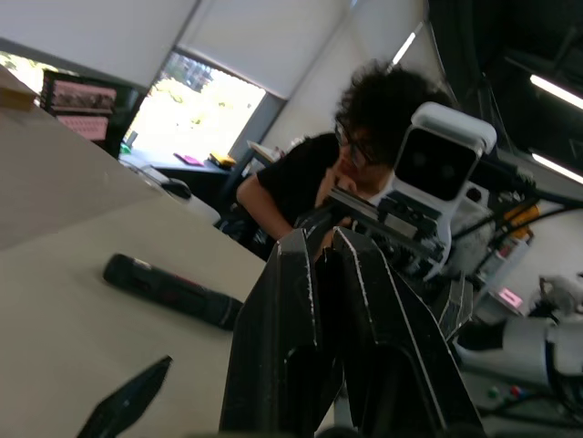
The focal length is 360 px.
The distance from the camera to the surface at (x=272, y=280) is 68 mm.
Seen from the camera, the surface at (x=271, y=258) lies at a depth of 76 mm.
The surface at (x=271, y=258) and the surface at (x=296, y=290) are 14 mm apart.
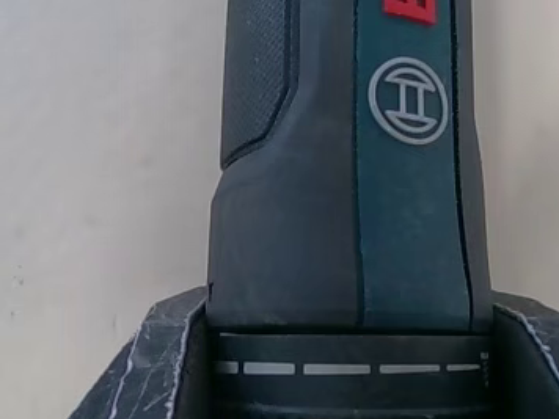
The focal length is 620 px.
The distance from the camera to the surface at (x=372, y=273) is 75 mm.
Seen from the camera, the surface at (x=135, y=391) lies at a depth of 67 mm.
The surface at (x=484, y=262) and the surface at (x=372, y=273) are 17 mm apart.
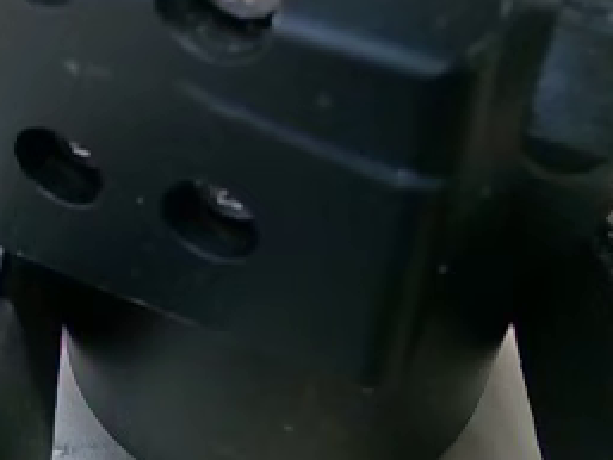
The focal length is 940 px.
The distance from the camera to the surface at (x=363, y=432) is 77 mm.
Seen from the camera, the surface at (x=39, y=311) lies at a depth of 75 mm.
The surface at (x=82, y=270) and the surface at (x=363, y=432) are 28 mm apart.
